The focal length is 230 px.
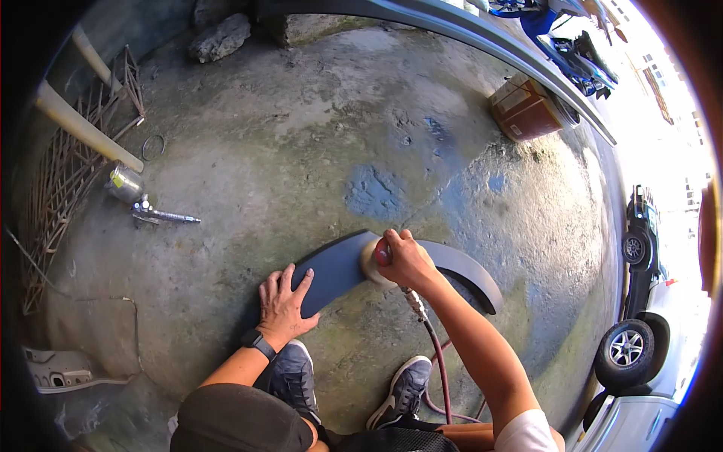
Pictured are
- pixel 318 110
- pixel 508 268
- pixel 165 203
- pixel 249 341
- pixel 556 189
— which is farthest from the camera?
pixel 556 189

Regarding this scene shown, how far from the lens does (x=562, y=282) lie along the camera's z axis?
84.5 centimetres

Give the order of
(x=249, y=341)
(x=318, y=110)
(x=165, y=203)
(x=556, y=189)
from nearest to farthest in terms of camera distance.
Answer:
(x=249, y=341) → (x=165, y=203) → (x=318, y=110) → (x=556, y=189)

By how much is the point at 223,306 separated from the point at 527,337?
3.630 ft

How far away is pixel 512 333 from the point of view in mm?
708

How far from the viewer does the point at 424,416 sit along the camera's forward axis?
58.8cm

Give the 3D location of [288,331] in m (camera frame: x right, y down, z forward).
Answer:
(-0.141, 0.178, 0.408)

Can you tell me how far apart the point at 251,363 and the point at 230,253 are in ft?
0.852

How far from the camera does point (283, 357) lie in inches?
18.23

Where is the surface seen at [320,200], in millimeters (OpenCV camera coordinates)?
(-97, -92, 544)

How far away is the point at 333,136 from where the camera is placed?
1.838 ft

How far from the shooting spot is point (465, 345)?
0.315m

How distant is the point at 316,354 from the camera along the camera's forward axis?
0.514 meters

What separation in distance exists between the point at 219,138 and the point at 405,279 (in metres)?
0.556

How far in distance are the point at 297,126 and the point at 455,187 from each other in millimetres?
486

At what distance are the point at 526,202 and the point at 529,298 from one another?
1.294ft

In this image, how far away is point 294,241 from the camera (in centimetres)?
52.3

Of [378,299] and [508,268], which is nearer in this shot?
[378,299]

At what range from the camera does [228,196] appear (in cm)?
47.8

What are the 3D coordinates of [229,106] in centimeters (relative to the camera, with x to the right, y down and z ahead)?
(-35.9, -36.2, 48.4)

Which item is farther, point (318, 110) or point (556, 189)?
point (556, 189)

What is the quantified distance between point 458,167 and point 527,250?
0.450 m

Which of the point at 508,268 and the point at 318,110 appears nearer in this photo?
the point at 318,110
